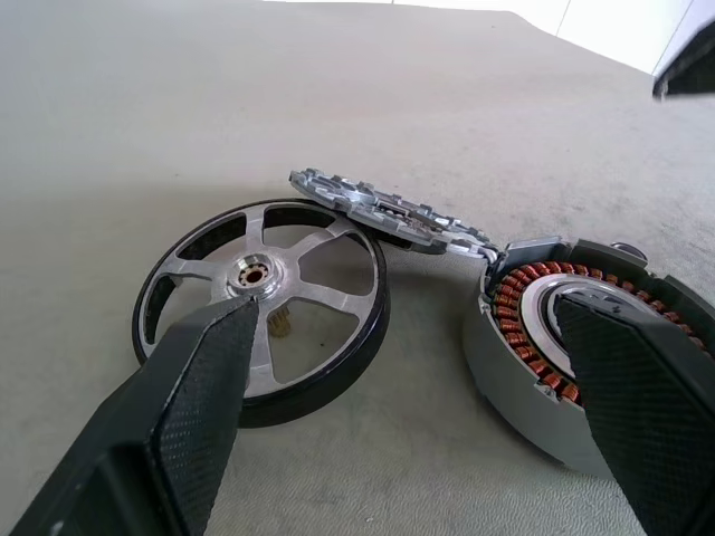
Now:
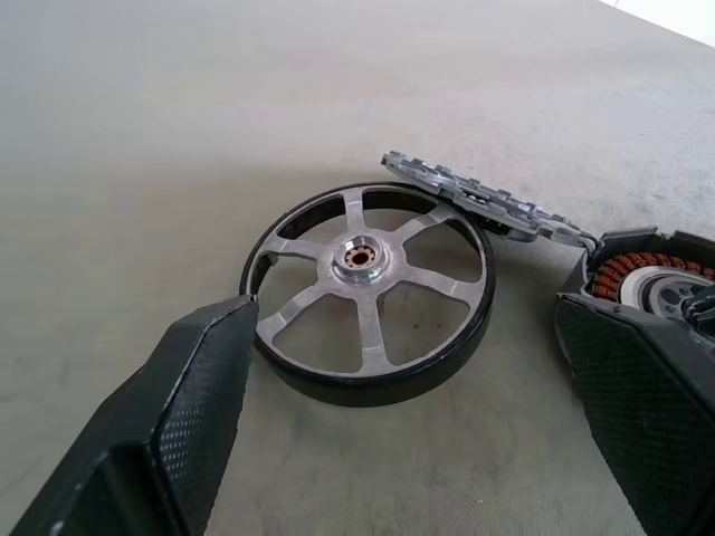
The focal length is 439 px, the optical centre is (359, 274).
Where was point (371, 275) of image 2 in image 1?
[263, 292]
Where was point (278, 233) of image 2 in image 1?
[179, 255]
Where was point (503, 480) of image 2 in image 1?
[396, 496]
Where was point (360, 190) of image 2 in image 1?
[262, 207]
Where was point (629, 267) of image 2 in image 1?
[533, 276]
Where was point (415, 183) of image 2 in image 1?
[313, 198]
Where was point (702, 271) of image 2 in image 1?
[604, 278]
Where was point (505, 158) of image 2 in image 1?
[431, 175]
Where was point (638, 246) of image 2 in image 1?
[544, 255]
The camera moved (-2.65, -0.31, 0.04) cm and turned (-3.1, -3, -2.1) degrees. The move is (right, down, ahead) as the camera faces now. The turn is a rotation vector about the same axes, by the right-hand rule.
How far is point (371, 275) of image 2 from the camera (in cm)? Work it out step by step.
Match in image 1: (263, 292)
Lens distortion: small
Corrected for the turn = (263, 292) rotated by (3.1, 3, 2.1) degrees = (287, 265)
Disparity in x = 287 - 371 = -84 px
Pixels from centre = 287 - 359 = -72 px
Depth = (focal length · move right - pixels from centre · move ahead) / disparity = (439 · (-2.65) - (-72) · 0.04) / (-84) = (-1163.35 - (-2.88)) / (-84) = -1160.47 / (-84) = 13.8 cm
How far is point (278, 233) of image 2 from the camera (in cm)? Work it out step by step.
Match in image 1: (179, 255)
Lens distortion: small
Corrected for the turn = (179, 255) rotated by (3.1, 3, 2.1) degrees = (206, 226)
Disparity in x = 206 - 278 = -72 px
Pixels from centre = 206 - 359 = -153 px
Depth = (focal length · move right - pixels from centre · move ahead) / disparity = (439 · (-2.65) - (-153) · 0.04) / (-72) = (-1163.35 - (-6.12)) / (-72) = -1157.23 / (-72) = 16.1 cm
